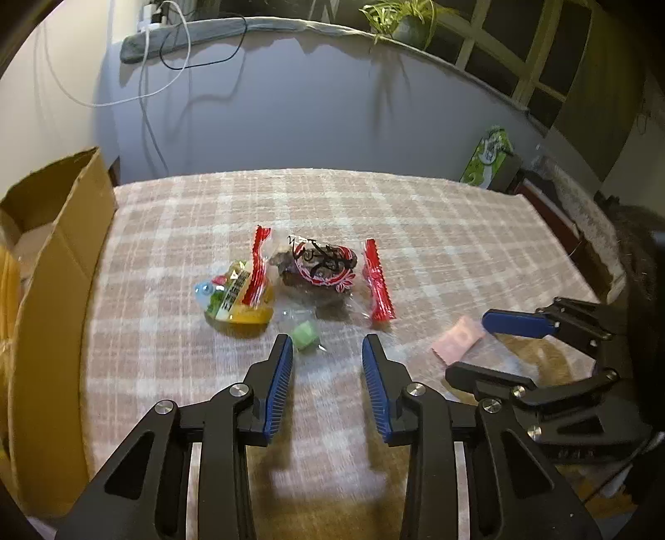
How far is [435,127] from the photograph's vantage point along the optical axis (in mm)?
652

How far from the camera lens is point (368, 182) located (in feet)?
0.858

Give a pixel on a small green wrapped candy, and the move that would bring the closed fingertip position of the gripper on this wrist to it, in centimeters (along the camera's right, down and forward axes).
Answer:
[305,337], offset (-1.2, -0.1, 0.6)

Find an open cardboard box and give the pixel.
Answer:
(57, 258)

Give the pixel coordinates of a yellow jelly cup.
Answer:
(239, 297)

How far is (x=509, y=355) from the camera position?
0.519ft

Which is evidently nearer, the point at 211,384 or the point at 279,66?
the point at 211,384

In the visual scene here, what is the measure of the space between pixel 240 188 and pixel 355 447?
0.219m

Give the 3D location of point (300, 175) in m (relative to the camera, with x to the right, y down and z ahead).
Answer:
(-0.028, -0.104, 0.248)

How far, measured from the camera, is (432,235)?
228mm

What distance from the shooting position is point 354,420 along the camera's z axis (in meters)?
0.118

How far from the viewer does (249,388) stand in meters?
0.077

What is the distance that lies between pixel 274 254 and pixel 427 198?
0.673 feet

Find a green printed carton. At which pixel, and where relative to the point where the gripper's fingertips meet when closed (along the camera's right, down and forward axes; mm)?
(491, 155), offset (558, -445, 542)

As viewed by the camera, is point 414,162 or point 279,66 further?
point 414,162

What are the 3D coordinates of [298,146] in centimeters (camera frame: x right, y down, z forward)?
(-7.8, -34.9, 62.4)

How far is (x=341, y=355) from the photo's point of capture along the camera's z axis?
0.141 metres

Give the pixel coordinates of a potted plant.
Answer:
[405,20]

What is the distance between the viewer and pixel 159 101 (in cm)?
39.7

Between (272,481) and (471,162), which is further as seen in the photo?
(471,162)

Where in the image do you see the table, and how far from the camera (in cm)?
(415, 216), 23.9 cm

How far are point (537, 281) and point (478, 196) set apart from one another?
6.02 inches

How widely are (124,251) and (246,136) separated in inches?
21.03
